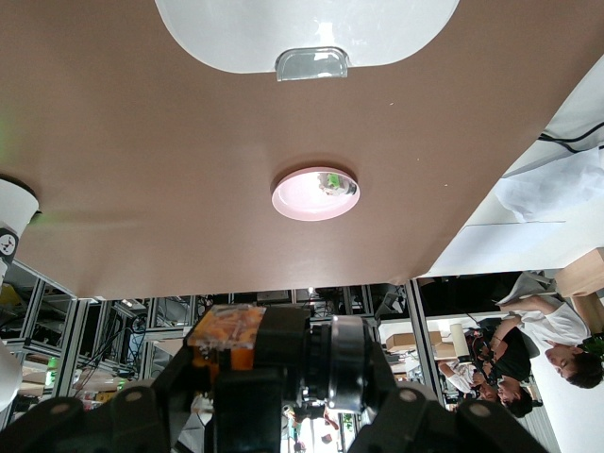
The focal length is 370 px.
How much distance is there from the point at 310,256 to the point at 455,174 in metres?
0.471

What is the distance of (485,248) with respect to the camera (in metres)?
1.146

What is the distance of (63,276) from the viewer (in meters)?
1.066

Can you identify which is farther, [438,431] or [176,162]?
[176,162]

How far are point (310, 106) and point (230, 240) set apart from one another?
1.566ft

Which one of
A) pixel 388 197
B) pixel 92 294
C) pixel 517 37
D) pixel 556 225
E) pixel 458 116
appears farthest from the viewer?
pixel 92 294

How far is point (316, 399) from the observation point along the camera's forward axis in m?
0.132

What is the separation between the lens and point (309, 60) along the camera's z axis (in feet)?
1.035

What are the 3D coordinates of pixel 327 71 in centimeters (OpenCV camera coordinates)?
(2.0, -14.1, 32.3)

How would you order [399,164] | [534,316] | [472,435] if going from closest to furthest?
[472,435] → [399,164] → [534,316]

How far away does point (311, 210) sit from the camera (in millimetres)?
814

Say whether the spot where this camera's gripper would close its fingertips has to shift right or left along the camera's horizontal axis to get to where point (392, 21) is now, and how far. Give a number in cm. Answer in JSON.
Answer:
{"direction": "right", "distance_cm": 8.0}

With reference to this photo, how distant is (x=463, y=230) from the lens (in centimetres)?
102.3

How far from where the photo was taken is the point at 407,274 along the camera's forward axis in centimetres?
124.9

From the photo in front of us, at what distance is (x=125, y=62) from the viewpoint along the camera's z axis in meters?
0.472

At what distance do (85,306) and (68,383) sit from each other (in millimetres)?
268

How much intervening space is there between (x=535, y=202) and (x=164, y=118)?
2.710 feet

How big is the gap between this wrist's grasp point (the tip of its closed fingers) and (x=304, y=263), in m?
0.947

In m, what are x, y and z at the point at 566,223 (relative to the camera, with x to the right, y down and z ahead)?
(0.738, -0.021, 1.023)

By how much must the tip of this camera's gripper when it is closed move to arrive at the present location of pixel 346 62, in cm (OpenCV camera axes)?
(4.7, -21.1, 15.8)

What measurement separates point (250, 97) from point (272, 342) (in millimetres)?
476

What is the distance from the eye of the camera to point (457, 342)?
2.025 metres

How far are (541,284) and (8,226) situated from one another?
2450mm

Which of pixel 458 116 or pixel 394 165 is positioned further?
pixel 394 165

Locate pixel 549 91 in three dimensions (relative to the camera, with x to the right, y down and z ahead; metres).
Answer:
(0.381, -0.217, 0.565)

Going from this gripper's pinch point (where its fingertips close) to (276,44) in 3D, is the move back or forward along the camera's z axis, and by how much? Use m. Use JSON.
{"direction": "forward", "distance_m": 0.137}

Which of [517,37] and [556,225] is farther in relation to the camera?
[556,225]
